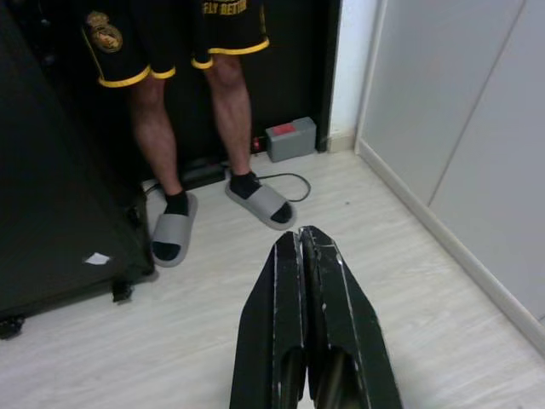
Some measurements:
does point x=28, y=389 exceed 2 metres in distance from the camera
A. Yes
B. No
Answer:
B. No
